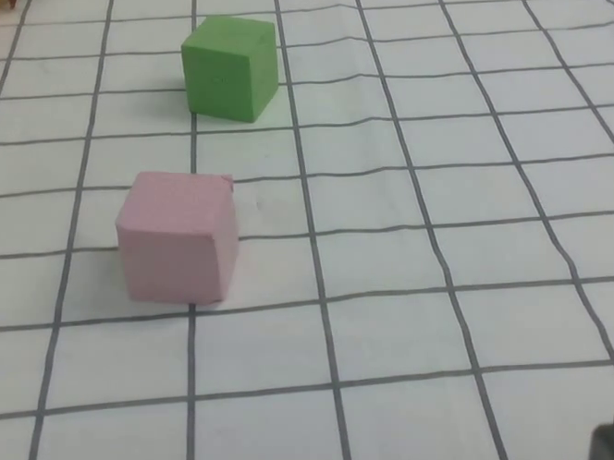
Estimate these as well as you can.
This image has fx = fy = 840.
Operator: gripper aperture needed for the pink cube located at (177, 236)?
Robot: 0.044 m.
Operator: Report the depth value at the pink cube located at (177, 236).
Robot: 0.284 m.
